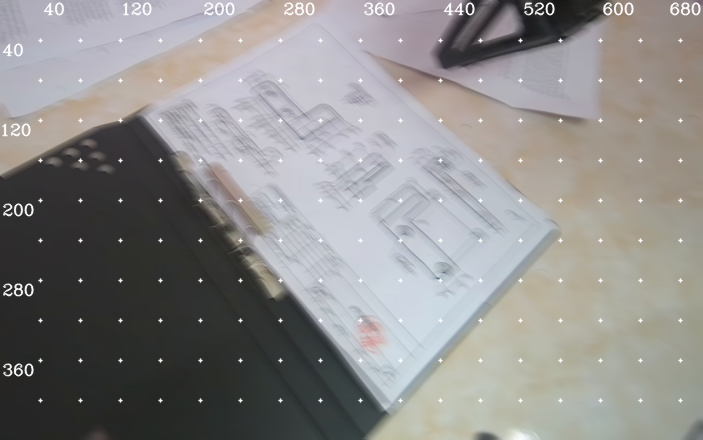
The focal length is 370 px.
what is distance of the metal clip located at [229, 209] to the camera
27.1 cm
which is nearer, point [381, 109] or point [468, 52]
point [468, 52]
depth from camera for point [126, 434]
20.0 cm
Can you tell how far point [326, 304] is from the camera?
26.6 cm
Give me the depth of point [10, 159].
26.6 cm
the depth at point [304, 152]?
32.7 cm
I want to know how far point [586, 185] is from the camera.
38.2 cm
